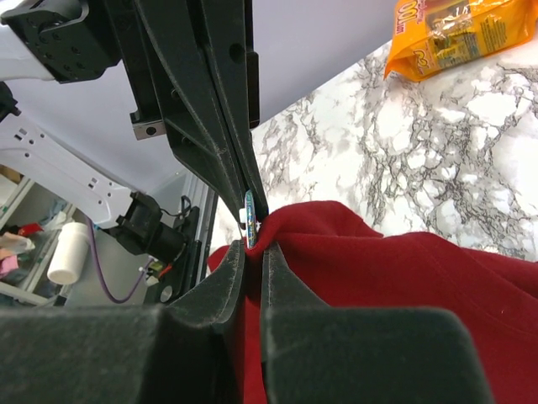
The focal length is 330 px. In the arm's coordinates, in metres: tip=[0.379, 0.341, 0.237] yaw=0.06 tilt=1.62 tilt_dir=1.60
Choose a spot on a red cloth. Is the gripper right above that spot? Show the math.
Red cloth: at (356, 267)
Going straight down, the gripper lands at: (257, 247)
Gap right in the picture ≈ 0.028 m
Gap up in the picture ≈ 0.003 m
Picture right, in the arm's axes = (cos(yaw), sin(yaw)) = (cos(0.06), sin(0.06)) = (0.998, 0.060)
Picture up, in the arm's axes = (-sin(yaw), cos(yaw)) = (-0.060, 0.998)
Move = gap right × picture right + gap up × picture up = 0.028 × (0.998, 0.060) + 0.003 × (-0.060, 0.998) = (0.028, 0.005) m
Goal = tip + move = (0.379, 0.341) + (0.028, 0.005) = (0.407, 0.346) m
Length of the move = √(0.028² + 0.005²) = 0.028 m
Lined up (within 0.02 m)? 0.028 ≥ 0.02, so no
